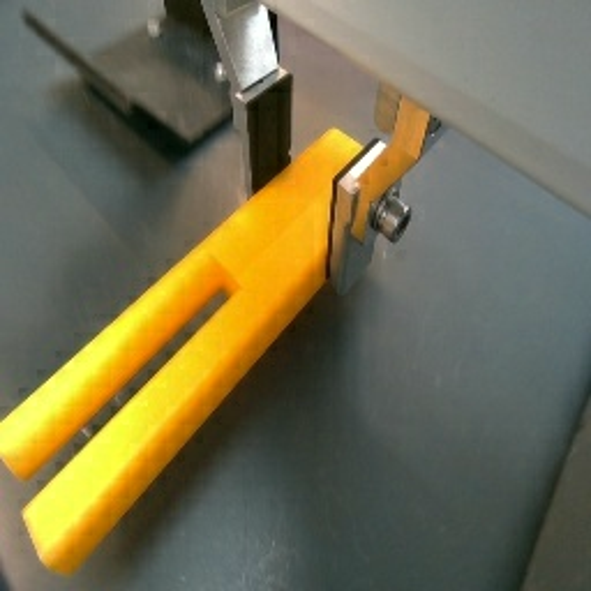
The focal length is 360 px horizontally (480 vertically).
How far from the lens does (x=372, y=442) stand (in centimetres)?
13.1

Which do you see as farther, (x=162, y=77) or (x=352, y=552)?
(x=162, y=77)

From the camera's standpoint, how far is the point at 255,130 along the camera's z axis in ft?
0.43

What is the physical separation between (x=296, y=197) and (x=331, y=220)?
0.03 m

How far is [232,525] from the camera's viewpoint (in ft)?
0.39

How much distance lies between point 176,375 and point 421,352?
9.7 cm

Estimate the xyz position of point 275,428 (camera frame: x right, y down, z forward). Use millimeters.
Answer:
(-5, 37, 134)

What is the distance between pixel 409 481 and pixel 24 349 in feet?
0.52

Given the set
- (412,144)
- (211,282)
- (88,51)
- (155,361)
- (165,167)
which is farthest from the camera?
(88,51)

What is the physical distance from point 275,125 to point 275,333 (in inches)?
2.38

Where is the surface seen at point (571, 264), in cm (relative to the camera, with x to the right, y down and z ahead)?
(13.3, -1.1, 16.8)

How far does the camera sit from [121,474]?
0.09 meters

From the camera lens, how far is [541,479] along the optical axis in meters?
0.12

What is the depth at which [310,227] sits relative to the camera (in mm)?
132

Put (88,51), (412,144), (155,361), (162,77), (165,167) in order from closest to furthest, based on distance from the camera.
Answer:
(412,144)
(155,361)
(165,167)
(162,77)
(88,51)

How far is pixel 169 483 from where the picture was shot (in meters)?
0.12

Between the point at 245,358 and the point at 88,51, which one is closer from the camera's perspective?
the point at 245,358

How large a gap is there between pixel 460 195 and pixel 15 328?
22.1 centimetres

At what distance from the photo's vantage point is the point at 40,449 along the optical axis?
10.0 cm

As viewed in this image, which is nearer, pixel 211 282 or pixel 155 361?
pixel 211 282

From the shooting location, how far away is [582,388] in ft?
0.46

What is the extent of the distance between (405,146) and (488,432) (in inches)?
3.35

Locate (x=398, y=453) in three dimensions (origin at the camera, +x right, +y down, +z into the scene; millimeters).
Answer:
(39, 43, 129)
